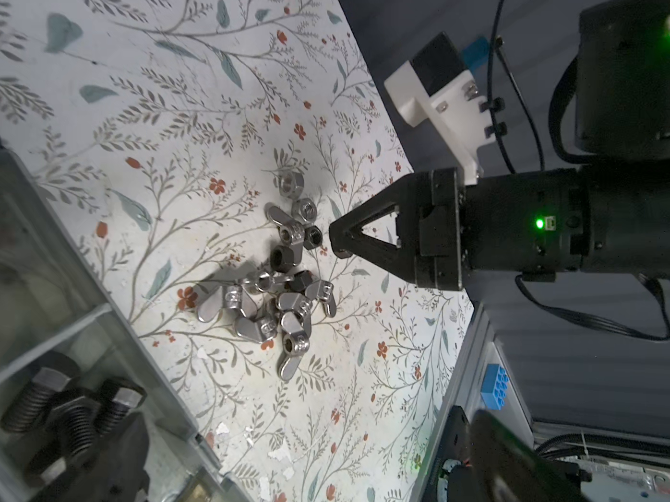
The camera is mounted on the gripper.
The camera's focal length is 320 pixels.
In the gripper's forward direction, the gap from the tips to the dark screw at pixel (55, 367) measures 5.7 centimetres.
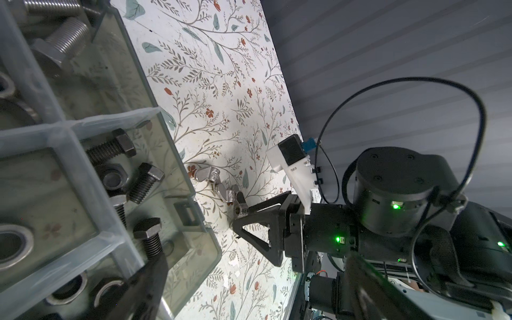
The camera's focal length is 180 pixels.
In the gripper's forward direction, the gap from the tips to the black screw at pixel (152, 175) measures 8.4 centimetres.
